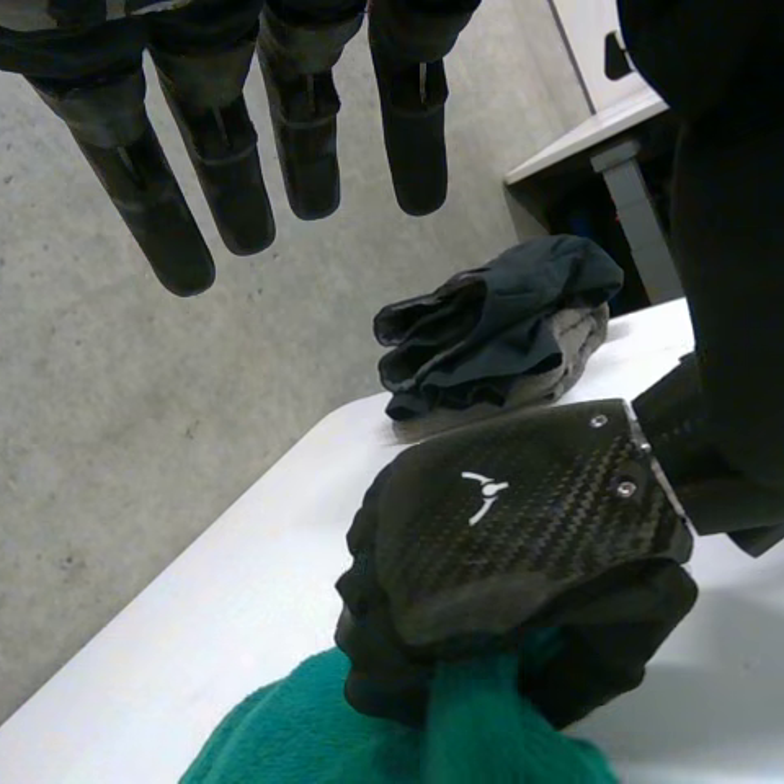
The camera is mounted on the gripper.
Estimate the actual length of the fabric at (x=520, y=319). About 9.1 inches
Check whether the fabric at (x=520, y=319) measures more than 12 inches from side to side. Nope
